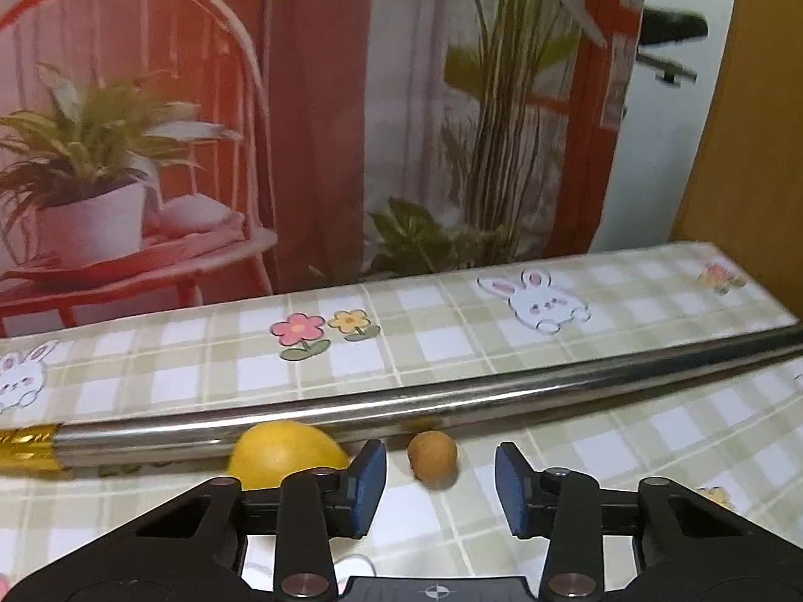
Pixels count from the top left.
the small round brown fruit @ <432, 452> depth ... 0.23 m
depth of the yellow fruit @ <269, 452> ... 0.19 m
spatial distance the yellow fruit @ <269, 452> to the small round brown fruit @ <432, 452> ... 0.08 m
